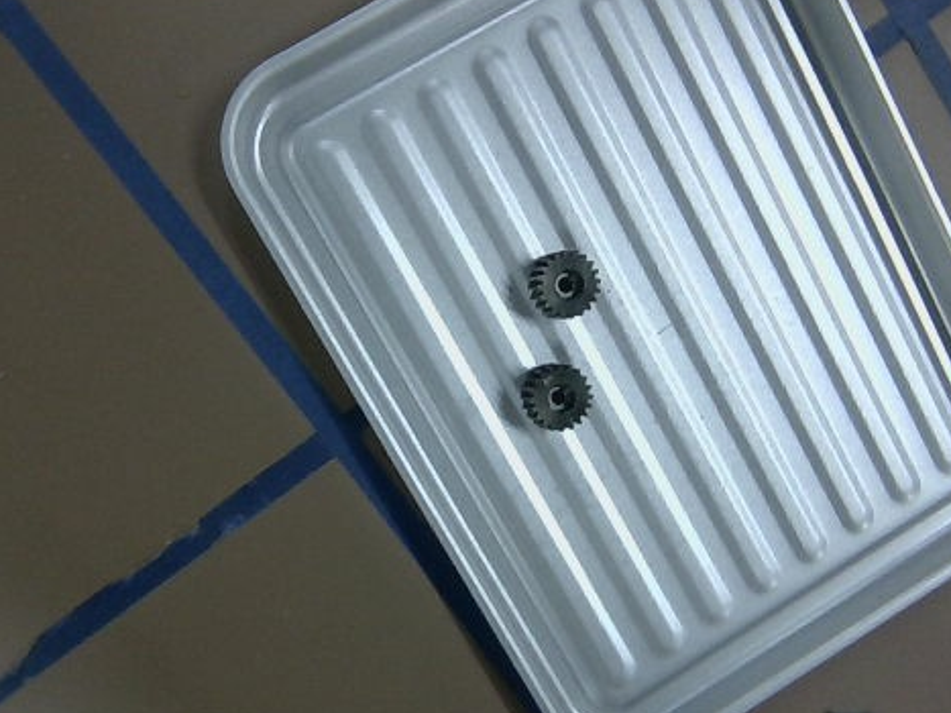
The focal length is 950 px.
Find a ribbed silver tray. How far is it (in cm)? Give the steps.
Pixel: (817, 214)
Edges: (391, 455), (917, 151)
Span in the image = sqrt((917 - 391)^2 + (455 - 151)^2) = 608 px
Real span ≈ 20.0 cm
Distance = focal length * real span / span in the image = 950 * 20.0 / 608 = 31.2 cm
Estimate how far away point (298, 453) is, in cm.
30.2
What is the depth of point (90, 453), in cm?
29.3
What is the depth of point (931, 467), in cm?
33.4
